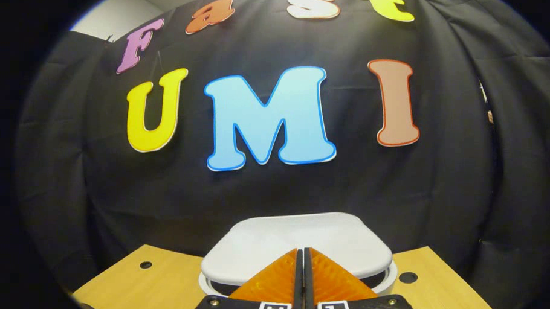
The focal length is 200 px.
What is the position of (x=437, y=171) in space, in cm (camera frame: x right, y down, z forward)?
(53.1, 5.1, 46.0)

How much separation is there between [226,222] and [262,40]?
25.86 inches

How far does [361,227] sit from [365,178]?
0.310 meters

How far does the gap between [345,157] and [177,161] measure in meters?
0.502

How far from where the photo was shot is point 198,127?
536 millimetres

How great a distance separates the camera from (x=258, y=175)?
51.4cm

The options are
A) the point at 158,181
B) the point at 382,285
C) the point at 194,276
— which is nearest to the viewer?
the point at 382,285

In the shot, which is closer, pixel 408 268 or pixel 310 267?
pixel 310 267

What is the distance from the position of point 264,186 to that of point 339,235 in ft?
1.076

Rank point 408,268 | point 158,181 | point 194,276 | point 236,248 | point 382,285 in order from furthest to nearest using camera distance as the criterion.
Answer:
point 158,181, point 194,276, point 408,268, point 236,248, point 382,285

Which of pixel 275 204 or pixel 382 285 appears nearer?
pixel 382 285

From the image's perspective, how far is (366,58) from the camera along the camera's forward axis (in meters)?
0.464

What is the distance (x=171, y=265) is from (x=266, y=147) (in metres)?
0.542

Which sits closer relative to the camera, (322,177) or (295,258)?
(295,258)

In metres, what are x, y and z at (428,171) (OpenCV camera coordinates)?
(0.488, 0.054, 0.469)

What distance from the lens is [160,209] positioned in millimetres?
578

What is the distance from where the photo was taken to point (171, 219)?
577 millimetres

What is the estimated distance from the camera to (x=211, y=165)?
1.728 ft

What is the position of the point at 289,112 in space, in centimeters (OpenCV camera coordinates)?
(3.6, -12.3, 48.3)

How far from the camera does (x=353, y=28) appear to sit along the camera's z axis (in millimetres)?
468

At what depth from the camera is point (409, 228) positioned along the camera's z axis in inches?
19.00

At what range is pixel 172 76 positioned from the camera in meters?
0.550

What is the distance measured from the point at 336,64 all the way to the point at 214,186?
533mm
